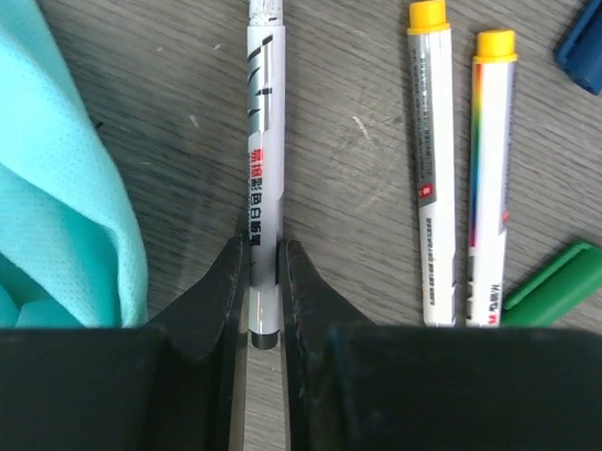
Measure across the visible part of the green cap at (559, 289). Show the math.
Physical size ≈ 1.5 cm
Opposite edges: (544, 268), (573, 307)
Size in the image = √((573 - 544)² + (307 - 268)²) = 49 px
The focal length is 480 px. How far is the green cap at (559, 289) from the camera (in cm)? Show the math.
Distance from the camera = focal length · physical size / size in the image = 480 · 1.5 / 49 = 14.7 cm
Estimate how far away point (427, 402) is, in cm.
3.0
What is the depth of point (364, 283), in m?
0.16
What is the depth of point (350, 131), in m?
0.14
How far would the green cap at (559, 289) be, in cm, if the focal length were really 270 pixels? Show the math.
Distance from the camera = focal length · physical size / size in the image = 270 · 1.5 / 49 = 8.3 cm
